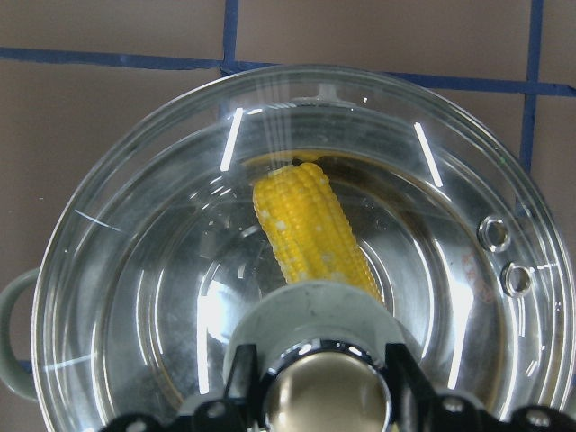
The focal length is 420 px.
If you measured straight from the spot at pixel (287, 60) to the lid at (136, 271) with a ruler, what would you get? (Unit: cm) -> ~19.6 centimetres
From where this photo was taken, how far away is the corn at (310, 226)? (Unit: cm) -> ~22.8 centimetres
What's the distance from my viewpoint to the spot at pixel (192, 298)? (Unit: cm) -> ~25.9 centimetres
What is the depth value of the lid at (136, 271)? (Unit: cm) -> ~21.1 centimetres
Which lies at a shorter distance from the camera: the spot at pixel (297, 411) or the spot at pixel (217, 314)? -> the spot at pixel (297, 411)
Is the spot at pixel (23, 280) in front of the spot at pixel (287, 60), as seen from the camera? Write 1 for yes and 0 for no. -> 1
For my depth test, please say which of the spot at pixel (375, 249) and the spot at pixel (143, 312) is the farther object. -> the spot at pixel (375, 249)
